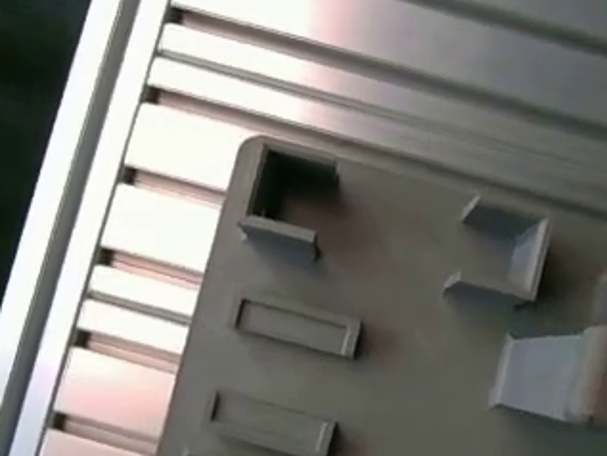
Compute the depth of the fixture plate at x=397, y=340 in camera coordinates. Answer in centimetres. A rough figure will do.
about 34 centimetres
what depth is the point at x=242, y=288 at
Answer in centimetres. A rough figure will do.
about 35 centimetres
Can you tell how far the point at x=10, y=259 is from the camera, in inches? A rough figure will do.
about 46 inches
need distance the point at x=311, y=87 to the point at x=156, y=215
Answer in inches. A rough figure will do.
about 4 inches
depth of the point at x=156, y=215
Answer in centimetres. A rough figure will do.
about 36 centimetres
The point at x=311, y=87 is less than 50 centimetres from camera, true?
yes
